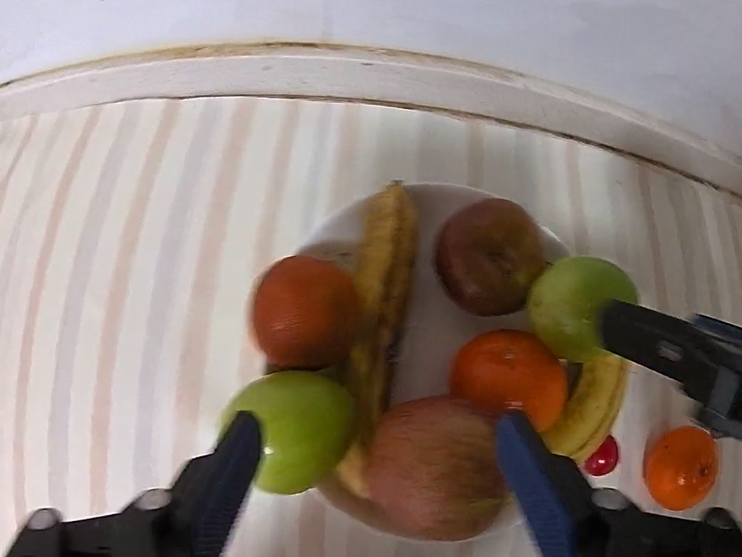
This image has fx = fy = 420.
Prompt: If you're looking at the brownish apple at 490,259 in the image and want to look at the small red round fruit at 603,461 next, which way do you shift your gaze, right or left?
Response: Right

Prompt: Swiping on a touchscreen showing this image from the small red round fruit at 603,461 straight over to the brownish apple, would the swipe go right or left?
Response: Left

